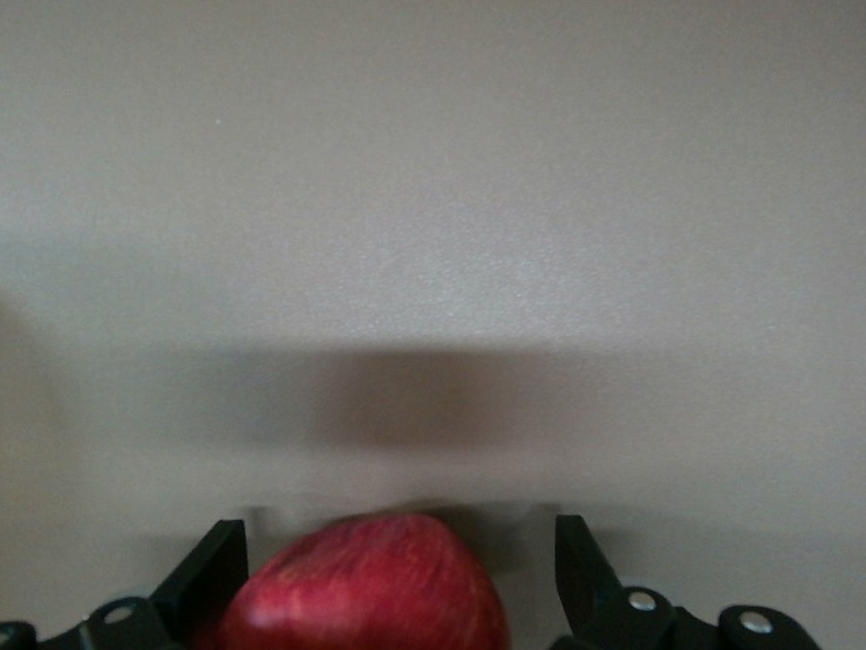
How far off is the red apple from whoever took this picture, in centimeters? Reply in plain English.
By my estimate, the red apple is 11.3 centimetres from the camera.
